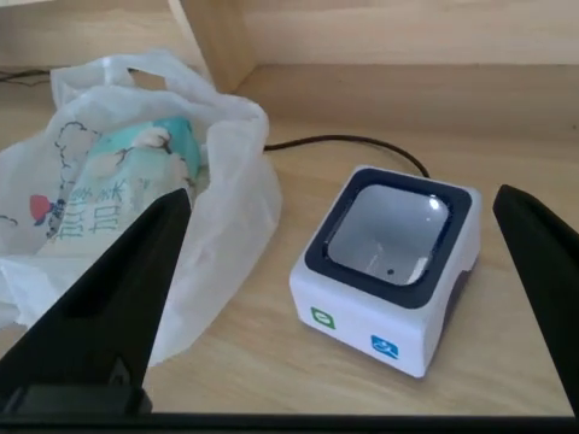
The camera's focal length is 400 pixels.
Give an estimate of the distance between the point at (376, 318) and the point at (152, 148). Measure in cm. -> Around 28.1 centimeters, point to point.
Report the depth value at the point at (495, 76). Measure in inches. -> Depth: 17.7 inches.
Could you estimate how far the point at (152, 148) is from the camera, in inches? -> The point at (152, 148) sits about 15.5 inches away.
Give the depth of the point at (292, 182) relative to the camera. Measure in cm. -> The point at (292, 182) sits about 41.2 centimeters away.
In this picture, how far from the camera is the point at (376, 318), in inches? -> The camera is 8.7 inches from the point at (376, 318).
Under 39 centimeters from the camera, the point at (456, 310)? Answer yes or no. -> Yes.
